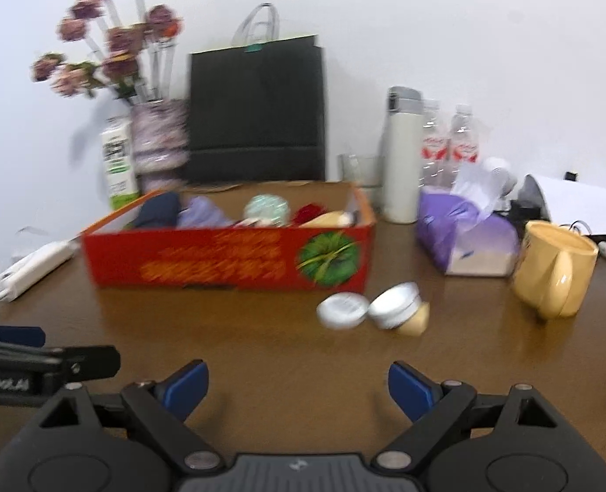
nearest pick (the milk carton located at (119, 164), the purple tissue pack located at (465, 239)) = the purple tissue pack
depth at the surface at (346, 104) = 0.605 metres
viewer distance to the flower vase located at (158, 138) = 0.566 metres
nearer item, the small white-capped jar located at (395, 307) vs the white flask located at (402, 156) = the small white-capped jar
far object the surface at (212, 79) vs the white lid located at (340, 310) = the surface at (212, 79)
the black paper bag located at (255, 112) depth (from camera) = 0.536 metres
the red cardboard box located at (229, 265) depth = 0.315 metres
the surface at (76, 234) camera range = 0.831 metres
